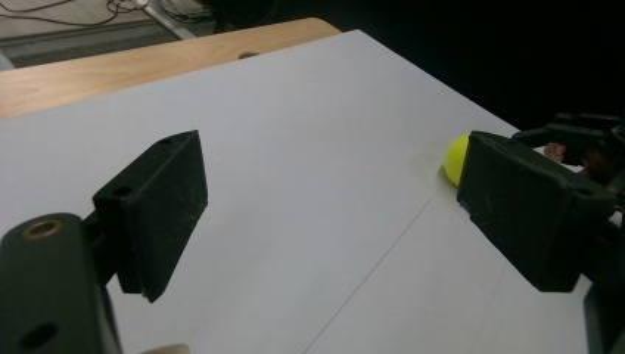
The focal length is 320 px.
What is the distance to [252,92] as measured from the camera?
1.257 ft

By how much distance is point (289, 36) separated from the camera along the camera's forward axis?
0.57 metres

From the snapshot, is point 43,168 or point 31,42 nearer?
point 43,168

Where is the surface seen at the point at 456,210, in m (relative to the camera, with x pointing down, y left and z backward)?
(0.036, -0.157, -0.343)

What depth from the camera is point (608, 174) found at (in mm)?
325

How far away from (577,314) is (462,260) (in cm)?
11.5

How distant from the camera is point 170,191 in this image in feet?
0.26

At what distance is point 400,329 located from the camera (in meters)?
0.23

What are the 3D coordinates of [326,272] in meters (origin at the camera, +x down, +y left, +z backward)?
(0.074, -0.012, -0.247)

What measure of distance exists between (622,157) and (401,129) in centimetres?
22.6

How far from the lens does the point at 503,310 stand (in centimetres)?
27.1

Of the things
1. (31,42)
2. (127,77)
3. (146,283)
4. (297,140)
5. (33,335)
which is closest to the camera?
(33,335)

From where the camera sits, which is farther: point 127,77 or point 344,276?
point 127,77

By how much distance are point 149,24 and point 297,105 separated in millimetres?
1750

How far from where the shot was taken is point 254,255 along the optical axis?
239 millimetres

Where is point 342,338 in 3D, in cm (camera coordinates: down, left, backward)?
(11.0, -2.2, -21.6)

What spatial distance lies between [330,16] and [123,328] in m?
1.49

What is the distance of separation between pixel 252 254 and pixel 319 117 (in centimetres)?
20.5

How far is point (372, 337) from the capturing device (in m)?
0.22

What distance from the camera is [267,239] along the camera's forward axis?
25.1cm

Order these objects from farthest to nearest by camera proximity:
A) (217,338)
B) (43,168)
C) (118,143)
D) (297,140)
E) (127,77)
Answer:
(127,77) > (297,140) > (118,143) > (43,168) > (217,338)

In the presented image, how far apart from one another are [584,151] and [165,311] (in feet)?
1.43

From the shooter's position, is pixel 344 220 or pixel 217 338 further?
pixel 344 220
